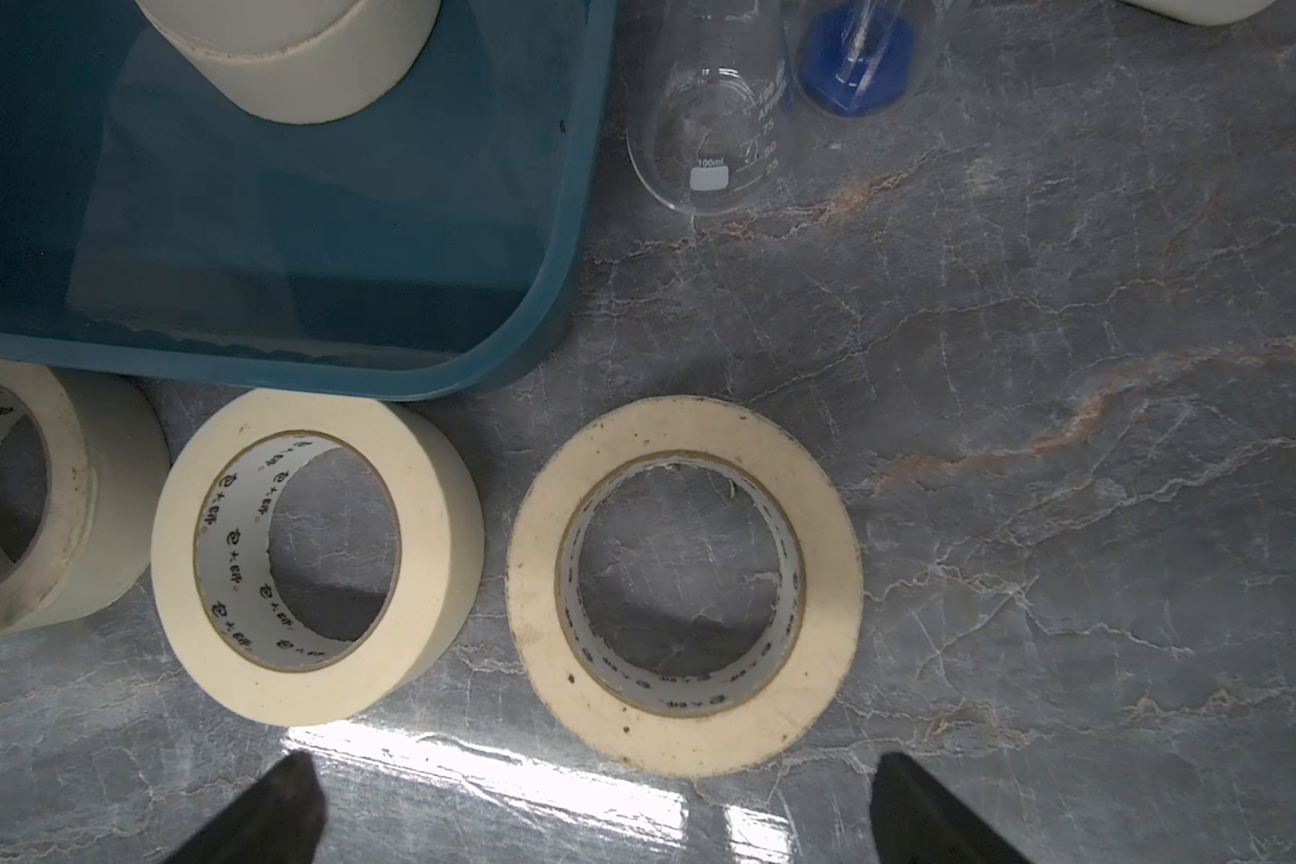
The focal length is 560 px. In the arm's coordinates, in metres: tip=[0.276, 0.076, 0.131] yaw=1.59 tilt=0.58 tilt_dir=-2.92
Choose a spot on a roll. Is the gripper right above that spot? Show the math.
Roll: pixel (680, 724)
Going straight down, the gripper lands at: (634, 644)
Offset right in the image: about 0.017 m
Offset up in the image: about -0.016 m
Image right, in the arm's axes = (cos(yaw), sin(yaw)) = (cos(1.59), sin(1.59)) = (-0.019, 1.000)
Image up, in the arm's axes = (-sin(yaw), cos(yaw)) = (-1.000, -0.019)
Move = offset right * image right + offset up * image up = 0.017 * (-0.019, 1.000) + (-0.016) * (-1.000, -0.019) = (0.016, 0.017) m
New position = tip + move = (0.276, 0.076) + (0.016, 0.017) = (0.292, 0.093) m
Length of the move = sqrt(0.016^2 + 0.017^2) = 0.023 m
Lined up (within 0.02 m)? 0.023 >= 0.02, so no
